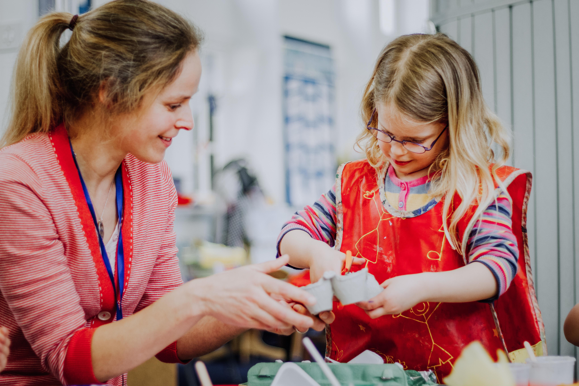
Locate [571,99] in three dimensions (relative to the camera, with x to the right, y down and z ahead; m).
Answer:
(0.97, -0.32, 1.55)

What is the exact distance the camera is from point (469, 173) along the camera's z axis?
112 cm

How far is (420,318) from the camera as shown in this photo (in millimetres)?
1124

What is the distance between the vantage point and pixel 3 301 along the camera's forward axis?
101cm

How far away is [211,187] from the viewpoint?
17.8 feet

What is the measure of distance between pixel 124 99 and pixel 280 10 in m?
5.27

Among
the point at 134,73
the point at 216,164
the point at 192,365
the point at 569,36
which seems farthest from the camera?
the point at 216,164

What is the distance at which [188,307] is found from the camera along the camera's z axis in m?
0.90

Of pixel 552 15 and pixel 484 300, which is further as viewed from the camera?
pixel 552 15

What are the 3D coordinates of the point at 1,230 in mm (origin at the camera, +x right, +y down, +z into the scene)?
(-584, 76, 914)

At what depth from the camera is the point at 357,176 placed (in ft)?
4.38

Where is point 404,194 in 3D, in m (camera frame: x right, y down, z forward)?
(0.32, 0.00, 1.23)

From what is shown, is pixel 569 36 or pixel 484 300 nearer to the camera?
pixel 484 300

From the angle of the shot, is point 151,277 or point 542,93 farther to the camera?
point 542,93

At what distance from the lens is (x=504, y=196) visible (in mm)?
1097

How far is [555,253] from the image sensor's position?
1.58m

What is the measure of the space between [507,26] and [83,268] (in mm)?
1617

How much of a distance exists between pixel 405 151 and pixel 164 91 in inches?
23.6

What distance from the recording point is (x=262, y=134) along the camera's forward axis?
5.81m

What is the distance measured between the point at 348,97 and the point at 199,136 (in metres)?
2.34

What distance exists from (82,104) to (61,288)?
447mm

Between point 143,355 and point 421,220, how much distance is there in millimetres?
736

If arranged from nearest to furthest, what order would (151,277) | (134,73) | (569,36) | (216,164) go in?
(134,73) → (151,277) → (569,36) → (216,164)
